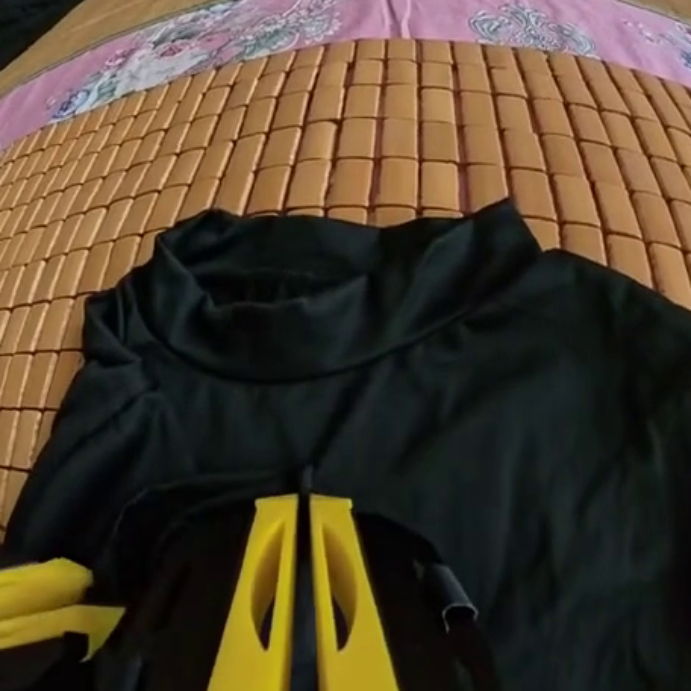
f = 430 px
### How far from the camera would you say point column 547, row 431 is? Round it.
About 15 centimetres from the camera.

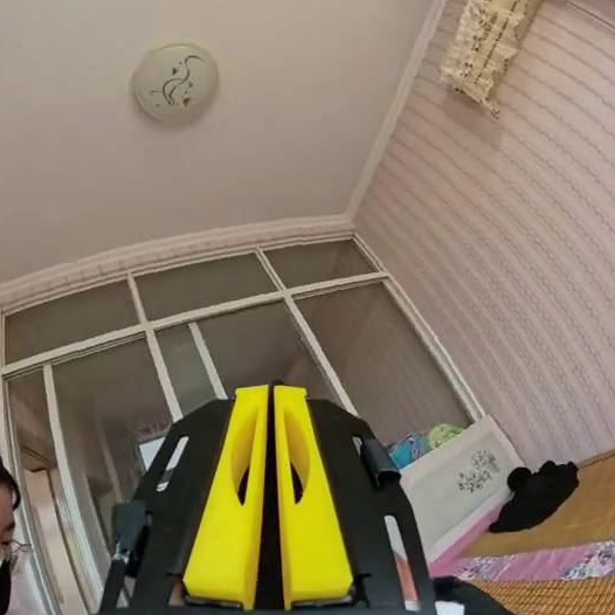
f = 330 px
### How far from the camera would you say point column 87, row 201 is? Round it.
About 162 centimetres from the camera.

